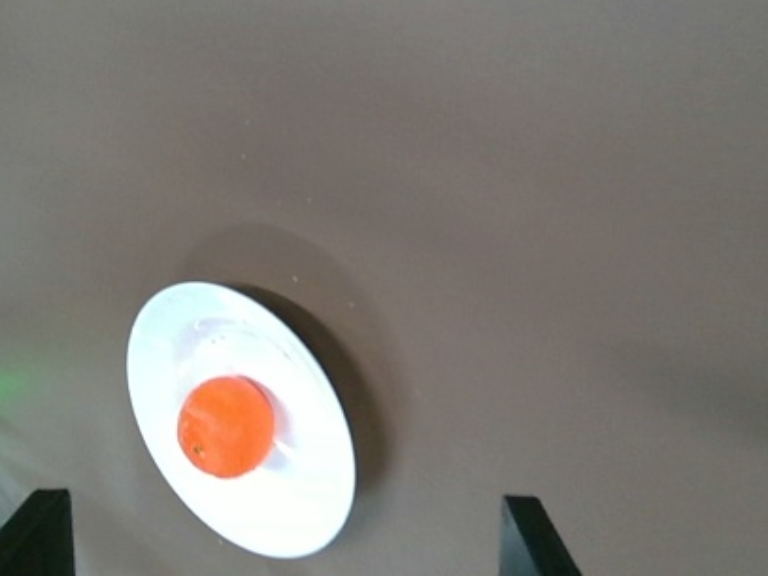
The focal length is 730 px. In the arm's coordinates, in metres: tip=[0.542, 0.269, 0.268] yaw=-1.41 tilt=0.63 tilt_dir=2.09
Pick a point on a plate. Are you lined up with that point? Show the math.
Plate: at (199, 329)
Where the gripper would land if lowered straight down: (614, 220)
Offset right in the picture ≈ -0.299 m
Offset up in the picture ≈ -0.134 m
Picture right, in the arm's axes = (cos(yaw), sin(yaw)) = (cos(-1.41), sin(-1.41)) = (0.160, -0.987)
Picture up, in the arm's axes = (-sin(yaw), cos(yaw)) = (0.987, 0.160)
Move = offset right × picture right + offset up × picture up = -0.299 × (0.160, -0.987) + (-0.134) × (0.987, 0.160) = (-0.180, 0.274) m
New position = tip + move = (0.542, 0.269) + (-0.180, 0.274) = (0.362, 0.543) m
Length of the move = √((-0.180)² + 0.274²) = 0.328 m
Lined up (within 0.02 m)? 0.328 ≥ 0.02, so no
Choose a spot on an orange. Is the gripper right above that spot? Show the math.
Orange: at (225, 423)
Where the gripper would land if lowered straight down: (614, 220)
Offset right in the picture ≈ -0.241 m
Offset up in the picture ≈ -0.180 m
Picture right, in the arm's axes = (cos(yaw), sin(yaw)) = (cos(-1.41), sin(-1.41)) = (0.160, -0.987)
Picture up, in the arm's axes = (-sin(yaw), cos(yaw)) = (0.987, 0.160)
Move = offset right × picture right + offset up × picture up = -0.241 × (0.160, -0.987) + (-0.180) × (0.987, 0.160) = (-0.216, 0.209) m
New position = tip + move = (0.542, 0.269) + (-0.216, 0.209) = (0.326, 0.478) m
Length of the move = √((-0.216)² + 0.209²) = 0.301 m
Lined up (within 0.02 m)? 0.301 ≥ 0.02, so no
